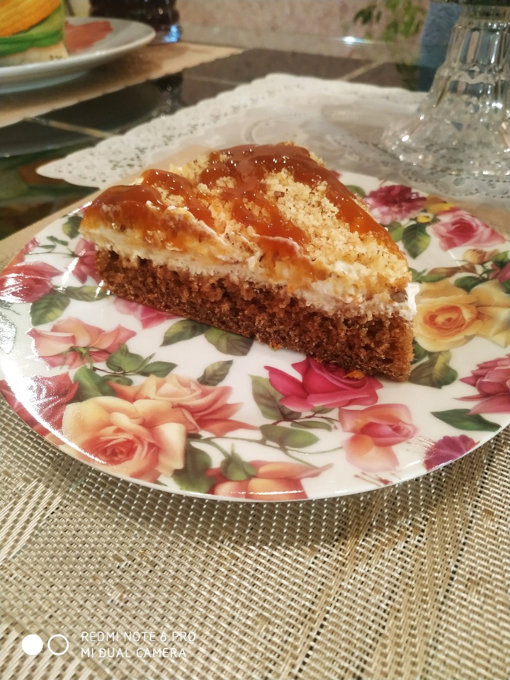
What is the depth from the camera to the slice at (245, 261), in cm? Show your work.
Edge pixels: (86, 208), (413, 315)
Physical size across the line of sight ≈ 12.6 cm
Size in the image = √((413 − 86)² + (315 − 208)²) = 344 px
Focal length ≈ 470 px
Depth = focal length × physical size ÷ size in the image = 470 × 12.6 ÷ 344 = 17.2 cm
